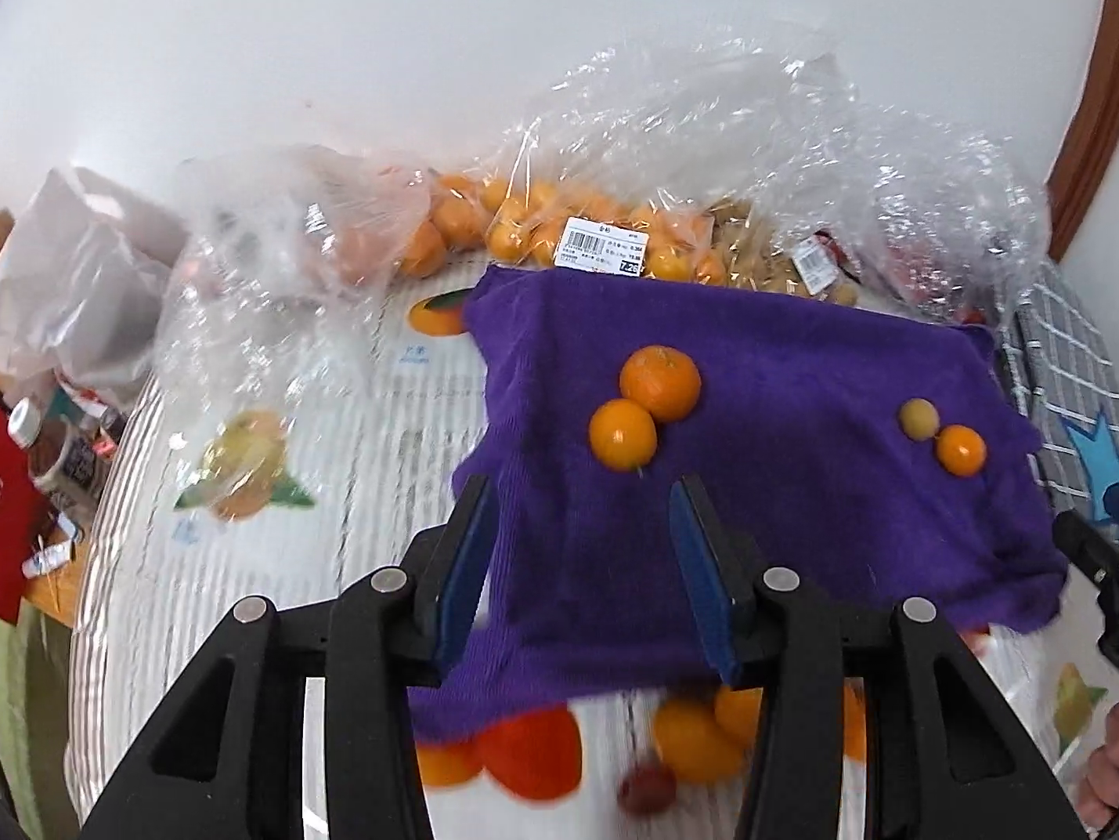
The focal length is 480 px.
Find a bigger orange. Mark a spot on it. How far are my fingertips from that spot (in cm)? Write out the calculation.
Where the fingertips would meet: pixel (582, 489), depth ≈ 13.1 cm
Bigger orange: pixel (659, 378), depth ≈ 23.6 cm
Forward = object depth - fingertip depth = 23.6 - 13.1 = 10.5 cm
Right of the fingertips ≈ 3.8 cm
Down from the fingertips ≈ -2.8 cm
Total distance = sqrt(forward^2 + right^2 + down^2) = sqrt(10.5^2 + 3.8^2 + (-2.8)^2) = 11.5 cm
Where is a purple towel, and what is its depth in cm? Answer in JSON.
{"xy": [803, 456], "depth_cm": 24.5}
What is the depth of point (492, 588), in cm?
15.8
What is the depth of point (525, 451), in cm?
19.8
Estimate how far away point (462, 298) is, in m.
0.30
